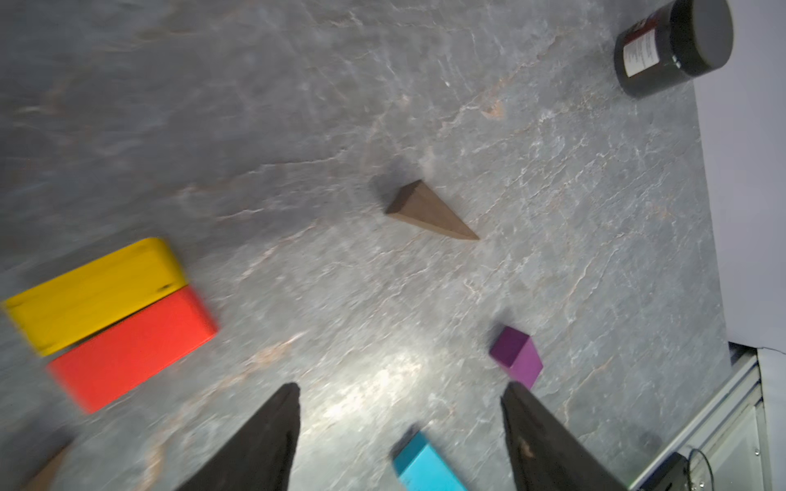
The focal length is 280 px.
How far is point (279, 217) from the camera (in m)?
0.173
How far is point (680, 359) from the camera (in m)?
0.332
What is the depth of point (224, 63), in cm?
16.1
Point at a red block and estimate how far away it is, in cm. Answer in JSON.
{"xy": [116, 360], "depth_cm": 13.6}
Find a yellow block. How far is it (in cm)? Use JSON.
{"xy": [72, 305], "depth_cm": 13.0}
